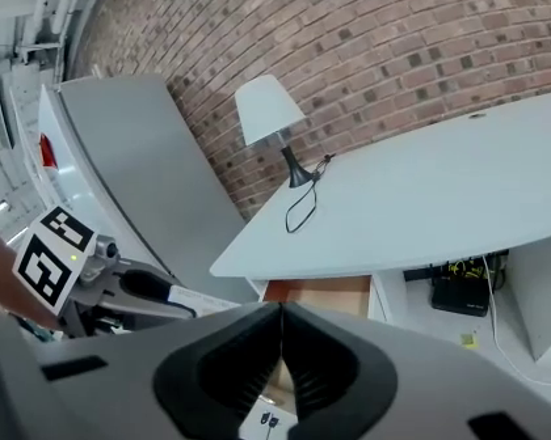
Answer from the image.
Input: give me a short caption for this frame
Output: A wrist camera view of a gripper near a white desk with a lamp, against a brick wall.
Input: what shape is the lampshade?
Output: Tapered, like a truncated cone
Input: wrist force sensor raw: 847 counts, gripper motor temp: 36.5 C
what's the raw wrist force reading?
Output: 847 counts
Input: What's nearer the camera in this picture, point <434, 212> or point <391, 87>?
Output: point <434, 212>
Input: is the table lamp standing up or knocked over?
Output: The lamp is standing upright on its base.
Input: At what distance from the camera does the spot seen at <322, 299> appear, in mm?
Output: 520
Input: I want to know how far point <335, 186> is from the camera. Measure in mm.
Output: 515
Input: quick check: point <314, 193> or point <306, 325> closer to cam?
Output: point <306, 325>
